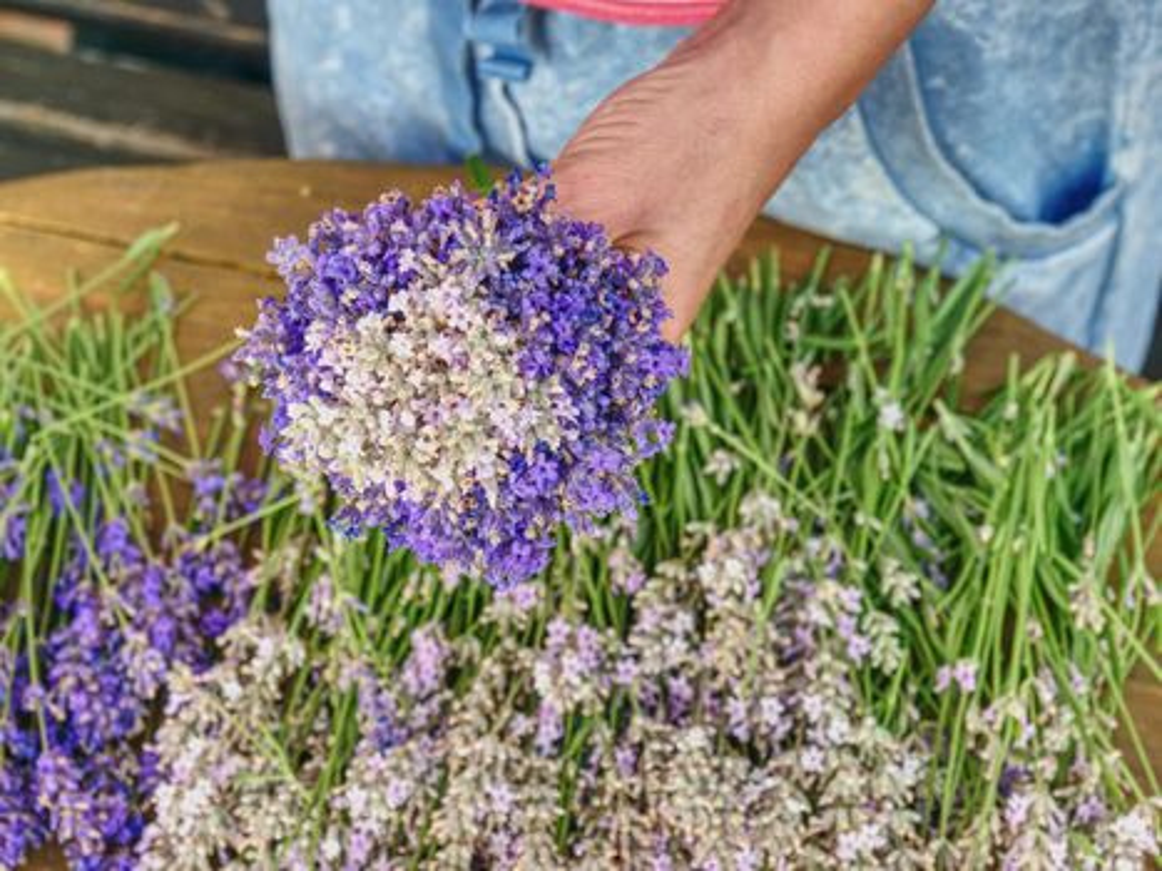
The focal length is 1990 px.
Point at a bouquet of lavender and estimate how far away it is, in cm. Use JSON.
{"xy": [466, 372], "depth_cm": 60.5}
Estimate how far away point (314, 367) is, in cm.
61.9
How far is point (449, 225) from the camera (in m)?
0.614
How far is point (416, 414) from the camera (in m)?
0.613
